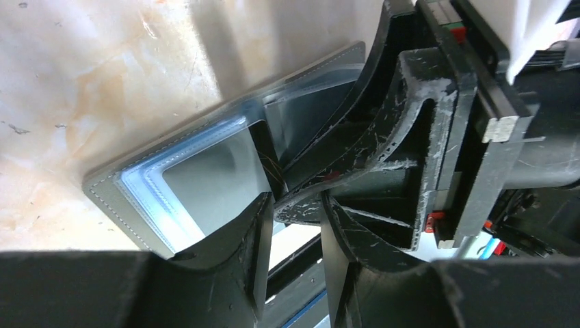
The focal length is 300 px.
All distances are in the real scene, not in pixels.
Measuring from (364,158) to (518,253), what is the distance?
1.006ft

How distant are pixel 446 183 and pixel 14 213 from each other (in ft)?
0.542

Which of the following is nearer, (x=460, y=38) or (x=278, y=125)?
(x=460, y=38)

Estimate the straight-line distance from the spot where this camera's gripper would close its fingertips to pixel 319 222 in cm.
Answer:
2.9

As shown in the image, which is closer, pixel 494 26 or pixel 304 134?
pixel 494 26

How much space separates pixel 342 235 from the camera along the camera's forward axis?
0.091 m

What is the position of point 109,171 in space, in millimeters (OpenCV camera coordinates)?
(-80, 3, 126)

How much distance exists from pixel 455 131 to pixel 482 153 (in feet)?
0.046

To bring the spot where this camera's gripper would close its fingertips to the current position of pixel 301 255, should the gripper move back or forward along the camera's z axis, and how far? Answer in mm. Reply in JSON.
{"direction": "forward", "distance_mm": 121}

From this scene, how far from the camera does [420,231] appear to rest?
13.7cm

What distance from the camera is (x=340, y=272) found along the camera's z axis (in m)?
0.084

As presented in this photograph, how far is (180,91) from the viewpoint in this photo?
12.7 centimetres

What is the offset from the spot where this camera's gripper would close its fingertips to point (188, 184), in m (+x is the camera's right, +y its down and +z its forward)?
(-0.055, -0.009, 0.002)

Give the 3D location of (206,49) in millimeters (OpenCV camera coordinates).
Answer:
(-38, -49, 125)

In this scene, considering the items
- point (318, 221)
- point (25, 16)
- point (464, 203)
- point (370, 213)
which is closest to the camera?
point (25, 16)

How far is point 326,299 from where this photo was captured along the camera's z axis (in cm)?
33.2

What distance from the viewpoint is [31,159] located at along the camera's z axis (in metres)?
0.107

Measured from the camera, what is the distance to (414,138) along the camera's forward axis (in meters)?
0.105

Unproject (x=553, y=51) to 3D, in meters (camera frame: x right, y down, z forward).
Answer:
(0.096, -0.042, 0.109)

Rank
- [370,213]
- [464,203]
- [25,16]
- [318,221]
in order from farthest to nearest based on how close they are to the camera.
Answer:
[318,221] → [370,213] → [464,203] → [25,16]

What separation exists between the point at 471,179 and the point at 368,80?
6.1cm

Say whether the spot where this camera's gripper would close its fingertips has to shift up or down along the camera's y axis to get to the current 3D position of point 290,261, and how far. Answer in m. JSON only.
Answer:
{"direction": "down", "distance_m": 0.068}

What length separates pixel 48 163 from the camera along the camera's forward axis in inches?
4.36

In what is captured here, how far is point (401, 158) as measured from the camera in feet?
0.358
